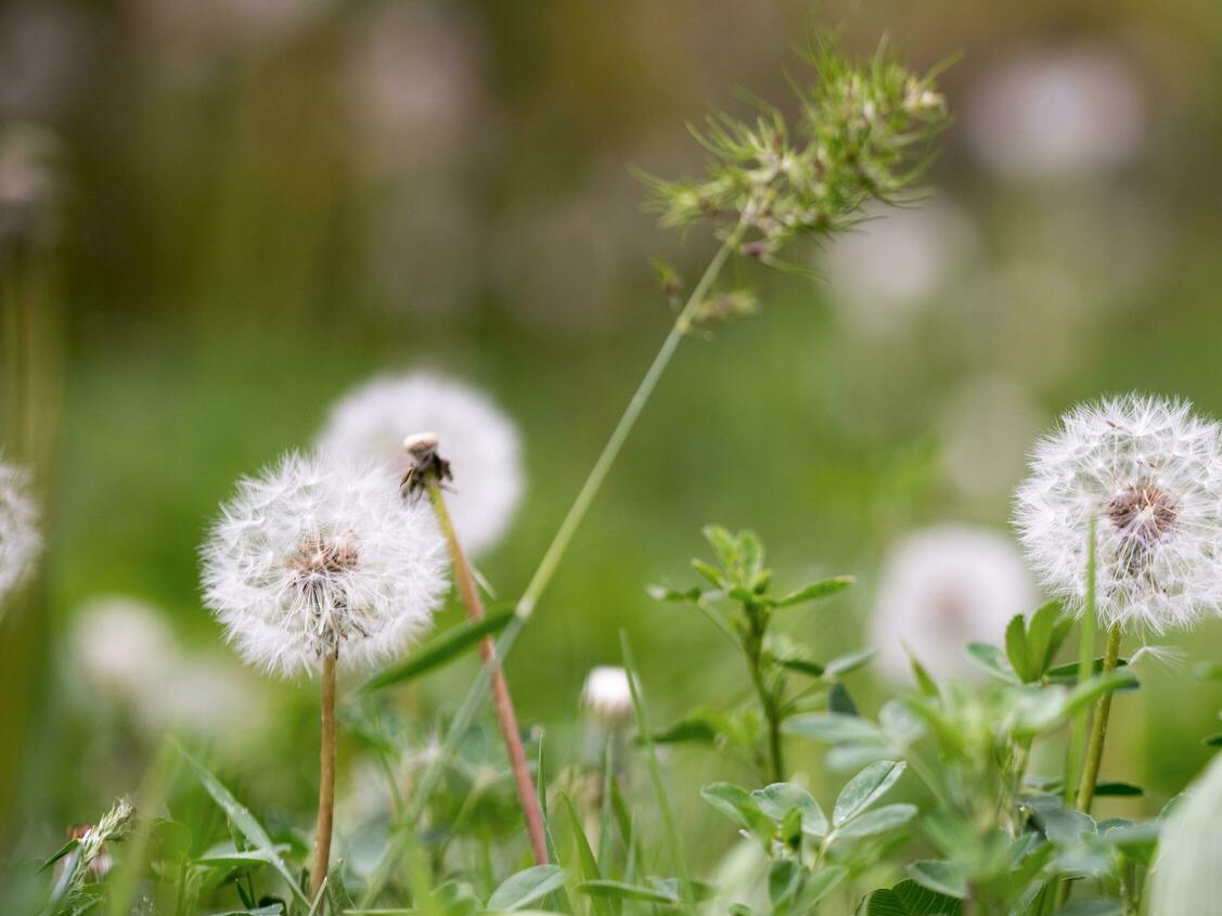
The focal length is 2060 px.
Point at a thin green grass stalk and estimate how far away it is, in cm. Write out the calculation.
Pixel: (1082, 673)
Edges: (1073, 803), (1092, 517)
Apparent size = sqrt((1092 - 1073)^2 + (803 - 517)^2) = 287 px
True size ≈ 4.5 cm
Distance from the camera = focal length * true size / apparent size = 2060 * 4.5 / 287 = 32.3 cm
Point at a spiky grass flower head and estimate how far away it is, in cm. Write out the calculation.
Pixel: (813, 155)
Edges: (664, 224), (938, 91)
Apparent size = sqrt((938 - 664)^2 + (224 - 91)^2) = 305 px
True size ≈ 5.4 cm
Distance from the camera = focal length * true size / apparent size = 2060 * 5.4 / 305 = 36.5 cm
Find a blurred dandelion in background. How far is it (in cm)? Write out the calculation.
Pixel: (458, 442)
Edges: (349, 394), (523, 497)
Apparent size = sqrt((523 - 349)^2 + (497 - 394)^2) = 202 px
True size ≈ 4.5 cm
Distance from the camera = focal length * true size / apparent size = 2060 * 4.5 / 202 = 45.9 cm
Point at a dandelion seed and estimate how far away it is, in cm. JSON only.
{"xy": [1142, 513], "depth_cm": 33.4}
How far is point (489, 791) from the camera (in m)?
0.39
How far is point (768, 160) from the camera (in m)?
0.37
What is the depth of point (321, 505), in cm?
34.9
